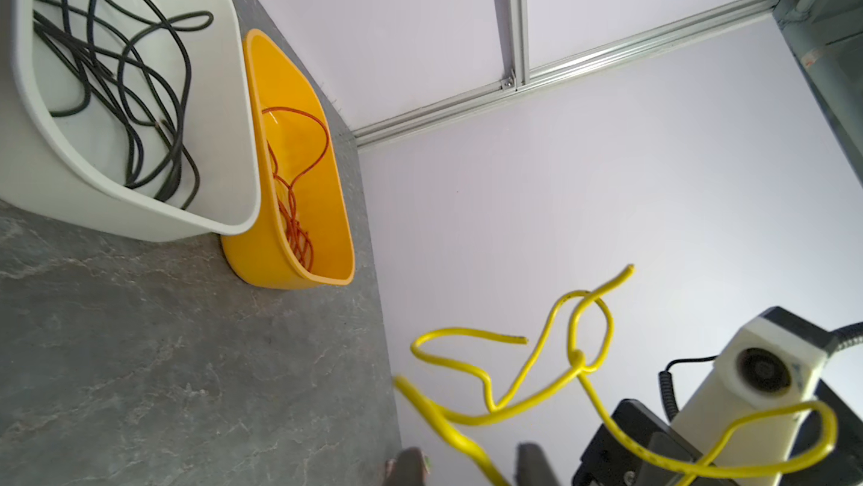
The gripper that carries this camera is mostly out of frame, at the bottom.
the white plastic bin near (46, 161) side relative to gripper (left/right) = left
the orange bin near (259, 252) left-right relation to gripper = left
gripper-frame vertical shift to the white plastic bin near (46, 161) = 0.035 meters up
